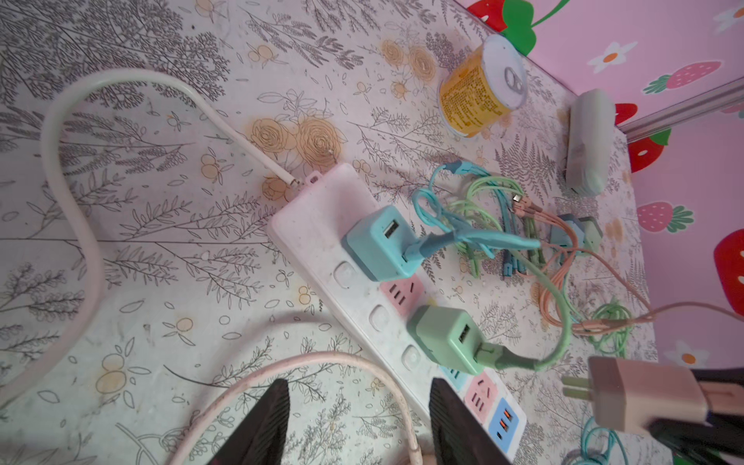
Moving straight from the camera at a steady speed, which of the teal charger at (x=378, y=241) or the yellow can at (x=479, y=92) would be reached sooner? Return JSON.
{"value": "the teal charger"}

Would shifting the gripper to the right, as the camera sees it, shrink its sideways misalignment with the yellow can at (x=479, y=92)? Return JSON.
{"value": "yes"}

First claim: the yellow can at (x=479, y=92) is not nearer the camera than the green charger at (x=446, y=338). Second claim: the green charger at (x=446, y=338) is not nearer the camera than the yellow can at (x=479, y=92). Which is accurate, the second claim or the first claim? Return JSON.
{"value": "the first claim"}

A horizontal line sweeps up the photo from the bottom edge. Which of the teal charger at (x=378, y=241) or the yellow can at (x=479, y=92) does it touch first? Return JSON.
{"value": "the teal charger"}

